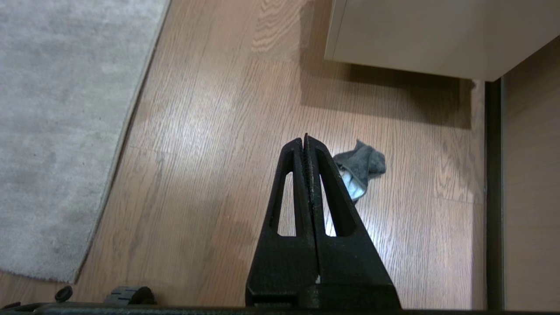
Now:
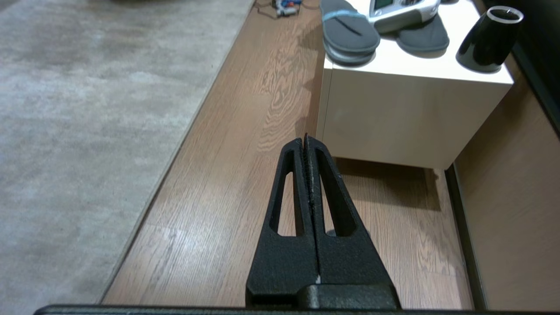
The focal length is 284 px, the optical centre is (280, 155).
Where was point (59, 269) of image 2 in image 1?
[44, 198]
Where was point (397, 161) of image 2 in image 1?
[431, 70]
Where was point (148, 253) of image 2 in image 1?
[136, 180]
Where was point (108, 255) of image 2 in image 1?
[92, 183]
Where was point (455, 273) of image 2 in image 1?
[473, 200]
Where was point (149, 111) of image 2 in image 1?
out of view
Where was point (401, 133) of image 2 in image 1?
[447, 34]
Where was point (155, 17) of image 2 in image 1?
out of view
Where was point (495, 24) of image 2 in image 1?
out of view
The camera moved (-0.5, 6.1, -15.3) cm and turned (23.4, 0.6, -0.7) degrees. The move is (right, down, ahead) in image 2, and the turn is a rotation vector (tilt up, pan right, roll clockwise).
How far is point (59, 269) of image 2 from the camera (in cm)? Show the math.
Match in image 1: (44, 198)
Lens distortion: small
Without the rotation = (44, 198) rotated by (-23.4, -0.6, 0.7) degrees = (-2, 330)
Disparity in x = -2 - 59 = -61 px
Pixels from centre = -2 - 280 = -282 px
Depth = (focal length * move right - pixels from centre * move ahead) / disparity = (284 * (-0.5) - (-282) * (-15.3)) / (-61) = (-142 - 4314.6) / (-61) = -4456.6 / (-61) = 73.1 cm
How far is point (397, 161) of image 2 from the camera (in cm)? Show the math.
Match in image 1: (431, 70)
Lens distortion: small
Without the rotation = (431, 70) rotated by (-23.4, -0.6, 0.7) degrees = (422, 190)
Disparity in y = 190 - 161 = 29 px
Pixels from centre = 190 - 155 = 35 px
Depth = (focal length * move down - pixels from centre * move ahead) / disparity = (284 * 6.1 - 35 * (-15.3)) / 29 = (1732.4 - (-535.5)) / 29 = 2267.9 / 29 = 78.2 cm
